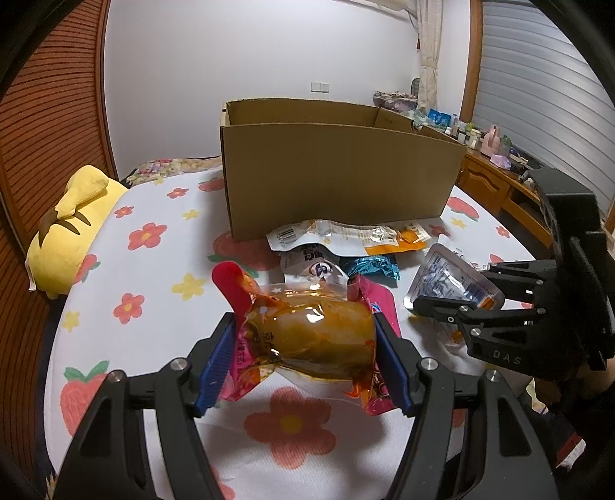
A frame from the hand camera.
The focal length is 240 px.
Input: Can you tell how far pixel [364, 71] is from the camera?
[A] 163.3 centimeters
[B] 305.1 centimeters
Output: [A] 163.3 centimeters
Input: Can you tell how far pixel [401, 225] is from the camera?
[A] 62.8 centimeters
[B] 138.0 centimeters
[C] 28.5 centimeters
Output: [C] 28.5 centimeters
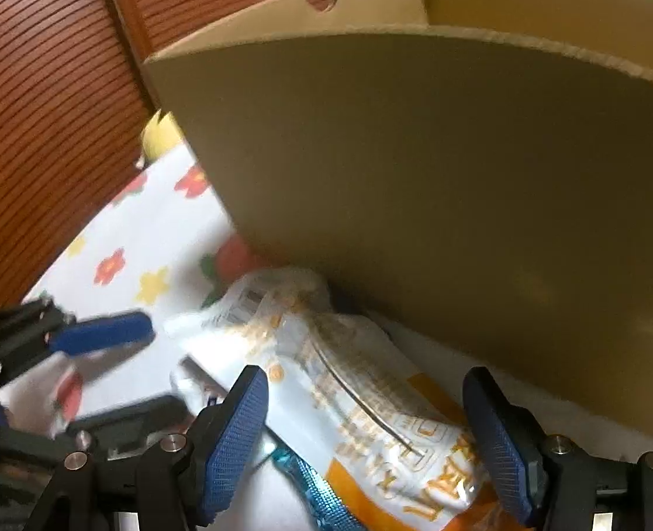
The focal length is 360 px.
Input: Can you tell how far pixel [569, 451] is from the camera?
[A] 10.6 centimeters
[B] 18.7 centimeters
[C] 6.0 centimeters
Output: [C] 6.0 centimeters
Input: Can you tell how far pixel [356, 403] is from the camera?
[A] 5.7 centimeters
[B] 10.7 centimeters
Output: [B] 10.7 centimeters
